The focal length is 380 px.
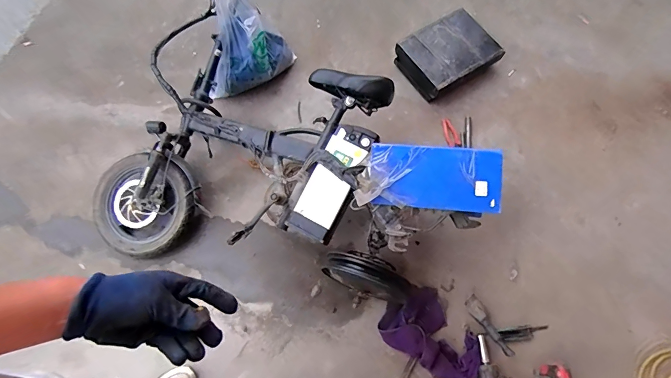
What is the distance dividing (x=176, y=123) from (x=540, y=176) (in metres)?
1.308

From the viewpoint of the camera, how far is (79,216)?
1.184 metres

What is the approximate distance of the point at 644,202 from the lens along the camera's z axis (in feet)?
4.218

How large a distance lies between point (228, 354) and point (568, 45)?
1567mm

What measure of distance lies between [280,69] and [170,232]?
688 mm

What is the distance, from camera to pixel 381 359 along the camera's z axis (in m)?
1.136

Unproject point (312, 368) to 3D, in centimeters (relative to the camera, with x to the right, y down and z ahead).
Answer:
(-6.9, 52.6, 113.4)

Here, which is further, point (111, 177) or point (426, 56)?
point (426, 56)

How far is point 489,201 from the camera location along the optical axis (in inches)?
39.95

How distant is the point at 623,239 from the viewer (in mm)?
1251

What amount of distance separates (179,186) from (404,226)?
693 millimetres

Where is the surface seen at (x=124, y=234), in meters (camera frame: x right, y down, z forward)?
(-0.665, 0.143, 1.189)

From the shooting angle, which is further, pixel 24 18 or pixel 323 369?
pixel 24 18

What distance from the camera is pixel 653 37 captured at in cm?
141.0

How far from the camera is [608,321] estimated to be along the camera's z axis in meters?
1.185

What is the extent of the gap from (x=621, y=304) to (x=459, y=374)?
55.1cm

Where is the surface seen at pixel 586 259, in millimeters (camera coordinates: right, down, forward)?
(790, 221, 1232)

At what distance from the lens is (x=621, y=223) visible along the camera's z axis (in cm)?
126.6

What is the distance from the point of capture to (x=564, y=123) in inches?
53.76

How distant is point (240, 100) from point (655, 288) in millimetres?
1482

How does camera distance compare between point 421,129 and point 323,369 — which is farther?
point 421,129
